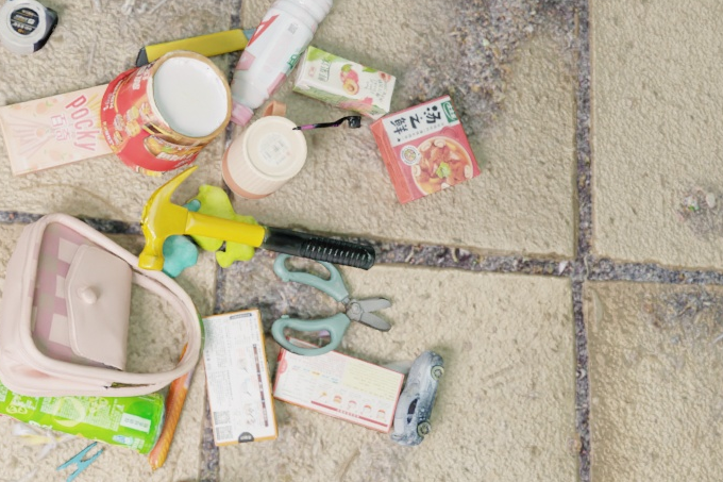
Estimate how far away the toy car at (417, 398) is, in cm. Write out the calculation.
Edge pixels: (430, 350), (407, 445)
Real span: about 12.0 cm
Span in the image = sqrt((430 - 407)^2 + (445 - 350)^2) = 98 px
Focal length: about 980 px
Depth = focal length * real span / span in the image = 980 * 12.0 / 98 = 120.0 cm
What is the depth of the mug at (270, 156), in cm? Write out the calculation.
Edge pixels: (229, 188), (297, 125)
Real span: about 11.1 cm
Span in the image = sqrt((297 - 229)^2 + (188 - 125)^2) = 93 px
Depth = focal length * real span / span in the image = 980 * 11.1 / 93 = 117.0 cm
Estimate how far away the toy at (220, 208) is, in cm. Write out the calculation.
Edge pixels: (192, 198), (251, 257)
Real span: about 10.1 cm
Span in the image = sqrt((251 - 192)^2 + (257 - 198)^2) = 83 px
Depth = focal length * real span / span in the image = 980 * 10.1 / 83 = 119.3 cm
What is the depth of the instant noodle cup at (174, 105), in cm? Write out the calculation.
Edge pixels: (99, 112), (229, 112)
Real span: about 15.2 cm
Span in the image = 229 - 99 = 130 px
Depth = focal length * real span / span in the image = 980 * 15.2 / 130 = 114.6 cm
